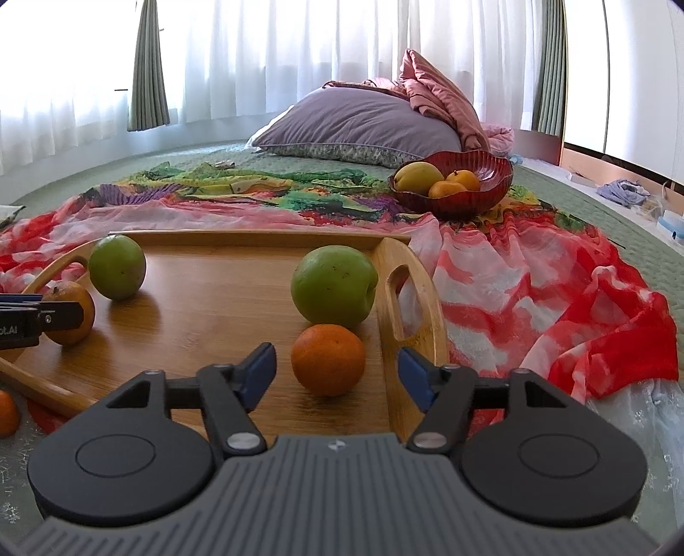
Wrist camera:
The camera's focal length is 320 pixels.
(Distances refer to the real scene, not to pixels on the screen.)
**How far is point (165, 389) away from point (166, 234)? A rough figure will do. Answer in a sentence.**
I get 31 cm.

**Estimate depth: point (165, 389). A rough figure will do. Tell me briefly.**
About 7 cm.

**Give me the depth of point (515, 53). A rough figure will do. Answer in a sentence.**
The camera is 117 cm from point (515, 53).

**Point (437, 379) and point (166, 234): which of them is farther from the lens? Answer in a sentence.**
Point (166, 234), it's more distant.

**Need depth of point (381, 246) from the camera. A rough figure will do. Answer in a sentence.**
The depth is 32 cm.

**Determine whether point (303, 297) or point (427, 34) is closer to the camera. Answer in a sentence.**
Point (303, 297) is nearer the lens.

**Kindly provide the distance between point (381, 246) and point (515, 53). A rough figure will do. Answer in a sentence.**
I'd say 165 cm.

